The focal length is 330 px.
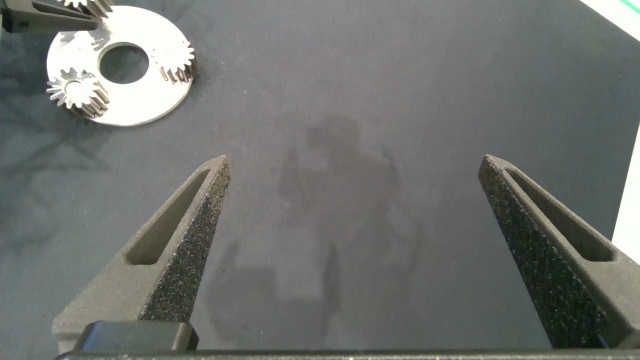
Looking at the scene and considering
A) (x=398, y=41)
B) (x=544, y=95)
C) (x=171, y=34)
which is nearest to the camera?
(x=171, y=34)

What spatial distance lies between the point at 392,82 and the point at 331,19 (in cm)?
11.2

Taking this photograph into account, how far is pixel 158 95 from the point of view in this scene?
33.6 cm

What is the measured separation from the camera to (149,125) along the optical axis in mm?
334

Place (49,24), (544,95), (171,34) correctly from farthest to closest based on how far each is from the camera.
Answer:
(544,95)
(171,34)
(49,24)

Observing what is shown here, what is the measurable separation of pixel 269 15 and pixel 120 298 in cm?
39.7

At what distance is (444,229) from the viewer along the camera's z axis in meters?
0.375

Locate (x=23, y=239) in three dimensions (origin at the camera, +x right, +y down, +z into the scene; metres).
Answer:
(-0.270, 0.053, 0.290)

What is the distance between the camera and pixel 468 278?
367mm

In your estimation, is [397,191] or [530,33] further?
[530,33]

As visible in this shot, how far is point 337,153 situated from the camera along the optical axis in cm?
37.0

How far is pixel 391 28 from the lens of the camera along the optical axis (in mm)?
426

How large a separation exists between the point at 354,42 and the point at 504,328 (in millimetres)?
381

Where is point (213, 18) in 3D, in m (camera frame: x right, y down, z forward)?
(-0.130, -0.190, 0.377)

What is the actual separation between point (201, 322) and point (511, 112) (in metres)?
0.449

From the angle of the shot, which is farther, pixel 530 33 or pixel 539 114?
pixel 530 33

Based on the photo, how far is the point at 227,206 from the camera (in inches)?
13.07

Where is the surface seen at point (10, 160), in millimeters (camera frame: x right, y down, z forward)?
(-294, -19, 302)

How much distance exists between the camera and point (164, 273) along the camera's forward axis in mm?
74

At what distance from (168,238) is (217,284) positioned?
0.247 metres

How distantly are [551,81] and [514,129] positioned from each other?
4.33 inches

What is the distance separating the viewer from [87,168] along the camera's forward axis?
12.34 inches

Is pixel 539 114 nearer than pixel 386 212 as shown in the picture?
No
